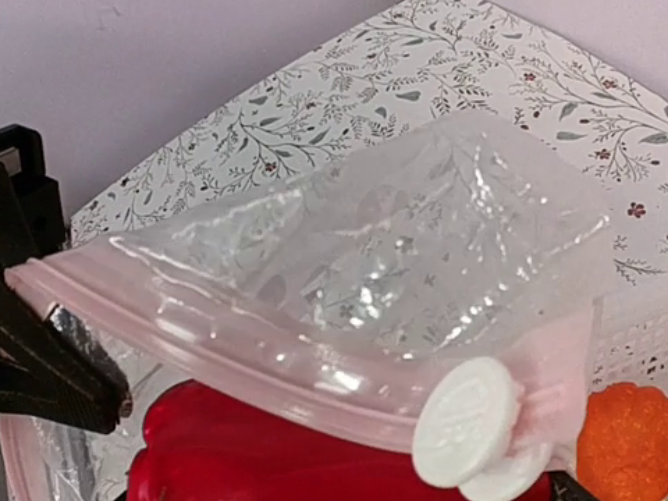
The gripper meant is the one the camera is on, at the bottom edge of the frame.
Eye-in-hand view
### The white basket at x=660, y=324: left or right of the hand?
right

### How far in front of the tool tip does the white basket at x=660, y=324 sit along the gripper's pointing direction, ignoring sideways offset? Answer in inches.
approximately 4.9in

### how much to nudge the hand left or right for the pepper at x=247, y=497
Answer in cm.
1.7cm to the left

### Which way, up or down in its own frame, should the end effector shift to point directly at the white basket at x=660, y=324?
down

